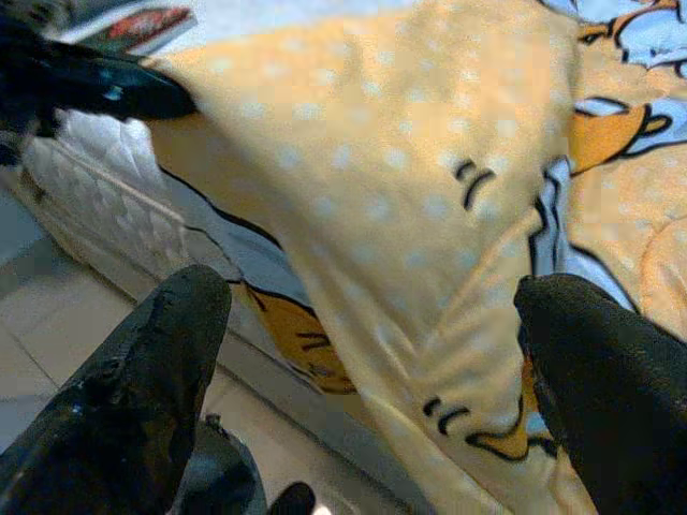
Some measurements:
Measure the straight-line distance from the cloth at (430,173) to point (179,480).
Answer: 18.7 centimetres
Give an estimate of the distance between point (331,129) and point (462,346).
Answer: 13.4 centimetres
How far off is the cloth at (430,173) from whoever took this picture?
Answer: 22.4 centimetres
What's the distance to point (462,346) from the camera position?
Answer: 23.3 centimetres
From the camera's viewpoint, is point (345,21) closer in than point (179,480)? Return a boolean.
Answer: false
